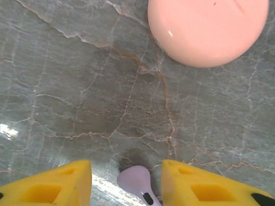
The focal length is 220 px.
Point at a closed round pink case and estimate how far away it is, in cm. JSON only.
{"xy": [207, 8], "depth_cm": 8.6}
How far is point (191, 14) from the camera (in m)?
0.087
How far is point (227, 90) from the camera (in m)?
0.110
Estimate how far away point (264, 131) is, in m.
0.113
